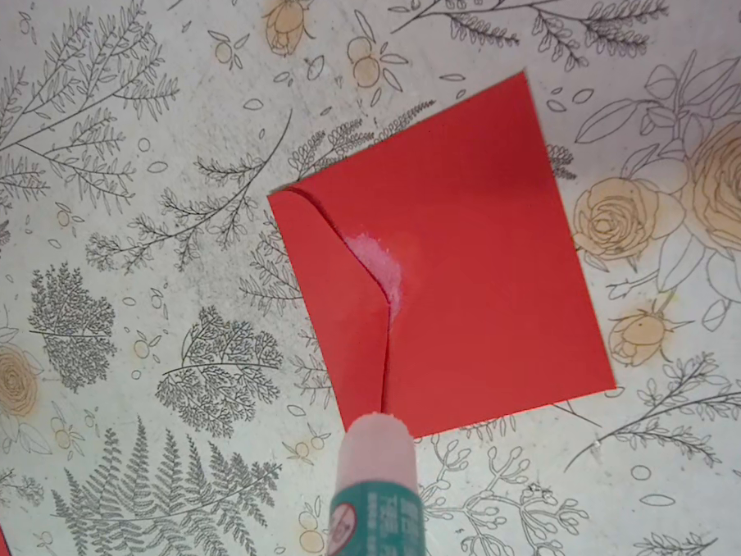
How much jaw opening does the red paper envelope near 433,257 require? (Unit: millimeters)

103 millimeters.

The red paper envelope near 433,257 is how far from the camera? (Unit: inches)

8.0 inches.

